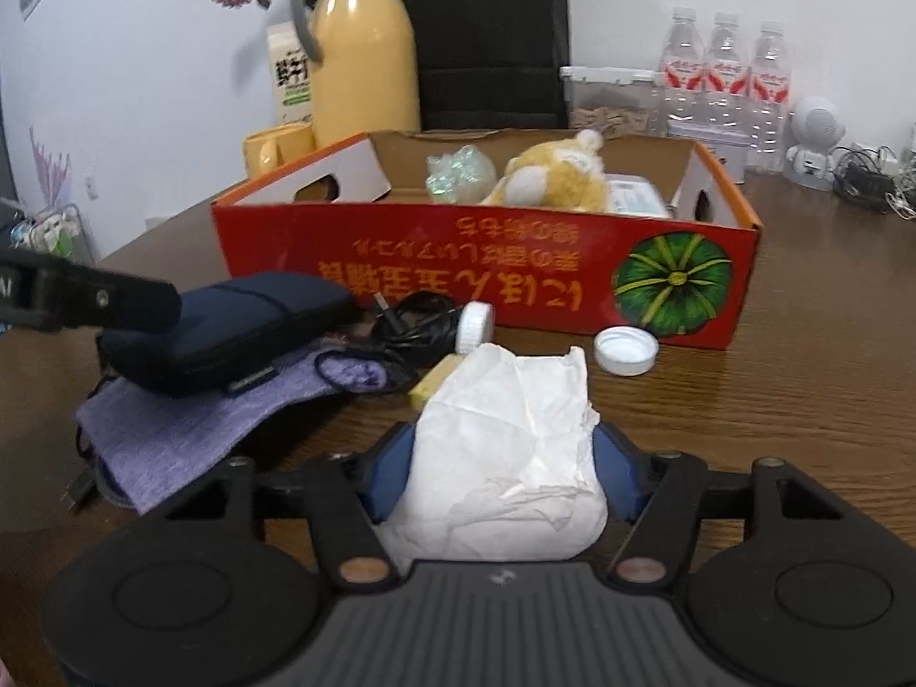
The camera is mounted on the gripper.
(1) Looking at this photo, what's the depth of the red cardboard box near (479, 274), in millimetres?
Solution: about 243 mm
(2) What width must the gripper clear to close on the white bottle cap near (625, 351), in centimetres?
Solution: about 3.2 cm
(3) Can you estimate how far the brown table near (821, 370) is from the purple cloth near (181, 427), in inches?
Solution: about 12.1 in
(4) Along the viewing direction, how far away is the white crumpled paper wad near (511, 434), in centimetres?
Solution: about 12.6 cm
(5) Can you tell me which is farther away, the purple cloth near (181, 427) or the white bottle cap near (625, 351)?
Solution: the white bottle cap
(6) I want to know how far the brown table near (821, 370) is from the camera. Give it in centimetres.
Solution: about 21.7 cm
